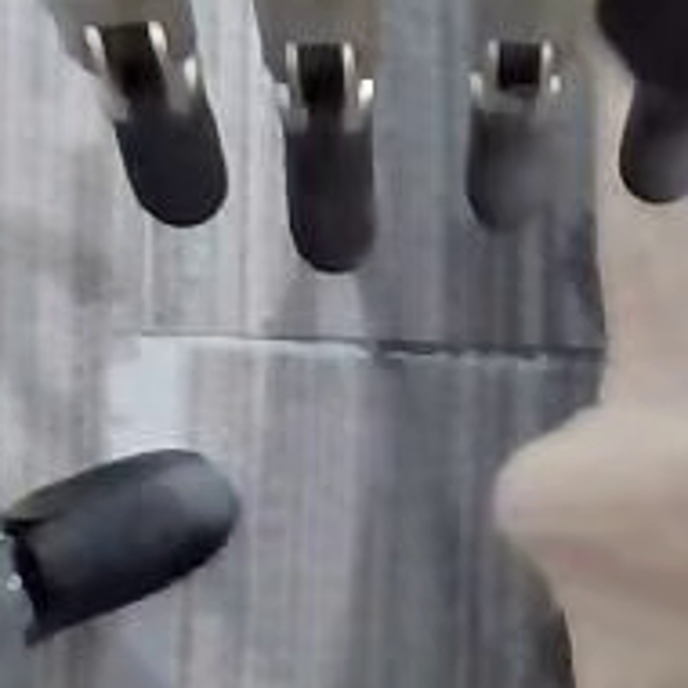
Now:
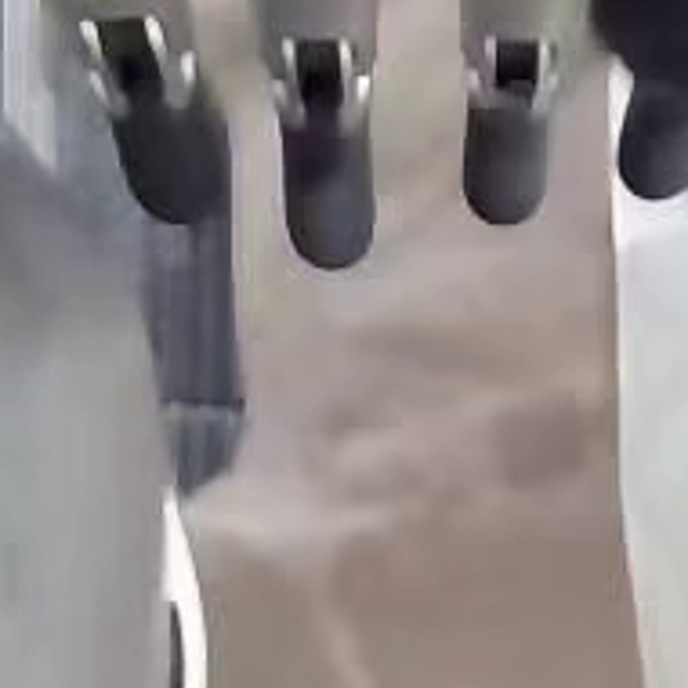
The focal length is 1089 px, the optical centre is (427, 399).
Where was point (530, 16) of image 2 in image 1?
on the gripper
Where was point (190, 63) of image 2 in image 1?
on the gripper
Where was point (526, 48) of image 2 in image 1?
on the gripper
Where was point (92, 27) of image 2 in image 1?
on the gripper
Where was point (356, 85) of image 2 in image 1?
on the gripper
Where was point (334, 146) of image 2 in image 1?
on the gripper
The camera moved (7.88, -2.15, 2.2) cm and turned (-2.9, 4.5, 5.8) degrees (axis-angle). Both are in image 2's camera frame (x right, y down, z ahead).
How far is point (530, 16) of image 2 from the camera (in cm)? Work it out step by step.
In image 1: it moves with the camera, so can't triangulate
Estimated depth ≈ 12.1 cm
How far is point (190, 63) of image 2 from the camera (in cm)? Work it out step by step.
In image 1: it moves with the camera, so can't triangulate
Estimated depth ≈ 13.2 cm
